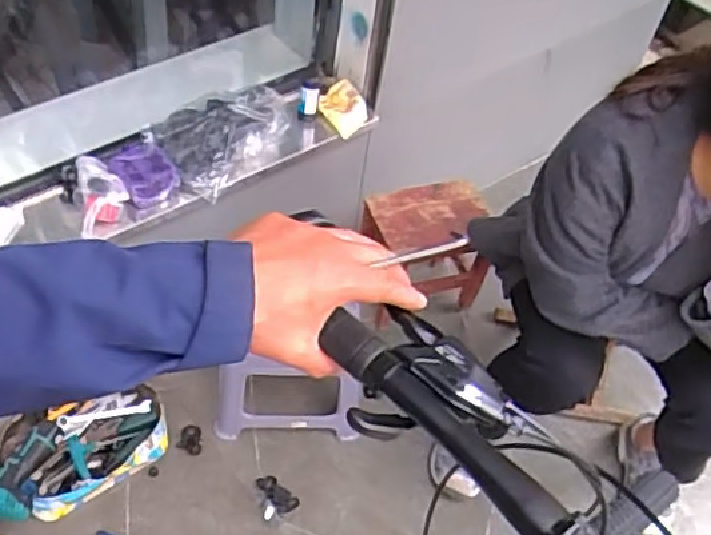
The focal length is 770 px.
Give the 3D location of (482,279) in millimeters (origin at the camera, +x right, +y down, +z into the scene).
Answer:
(277, 29, 1714)

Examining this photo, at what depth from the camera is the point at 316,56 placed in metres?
1.673

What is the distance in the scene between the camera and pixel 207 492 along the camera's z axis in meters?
1.426

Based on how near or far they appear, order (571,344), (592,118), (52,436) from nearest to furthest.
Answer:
(592,118), (571,344), (52,436)

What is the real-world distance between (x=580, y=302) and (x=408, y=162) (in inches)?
32.95

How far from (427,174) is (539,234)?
853mm

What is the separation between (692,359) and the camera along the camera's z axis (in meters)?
1.200

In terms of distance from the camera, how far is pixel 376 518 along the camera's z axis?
4.718 feet

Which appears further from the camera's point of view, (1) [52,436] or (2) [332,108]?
(2) [332,108]

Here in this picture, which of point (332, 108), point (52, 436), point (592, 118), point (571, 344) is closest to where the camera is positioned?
point (592, 118)

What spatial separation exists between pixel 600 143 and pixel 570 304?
25.9cm

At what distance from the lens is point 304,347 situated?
52.5cm

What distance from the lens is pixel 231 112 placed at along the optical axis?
1.411 metres

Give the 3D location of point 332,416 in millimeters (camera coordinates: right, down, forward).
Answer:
(-46, 298, 1510)

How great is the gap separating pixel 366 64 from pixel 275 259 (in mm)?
1108

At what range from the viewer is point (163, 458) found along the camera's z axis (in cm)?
145.9

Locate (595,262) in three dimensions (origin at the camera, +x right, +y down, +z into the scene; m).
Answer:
(0.339, -0.006, 1.120)

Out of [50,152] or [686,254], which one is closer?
[686,254]

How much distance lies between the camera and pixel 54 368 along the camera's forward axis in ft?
1.374

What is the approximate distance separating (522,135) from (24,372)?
1.708m

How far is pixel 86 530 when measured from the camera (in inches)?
52.72

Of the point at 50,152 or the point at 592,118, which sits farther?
the point at 50,152

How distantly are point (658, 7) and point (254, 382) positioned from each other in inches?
52.15
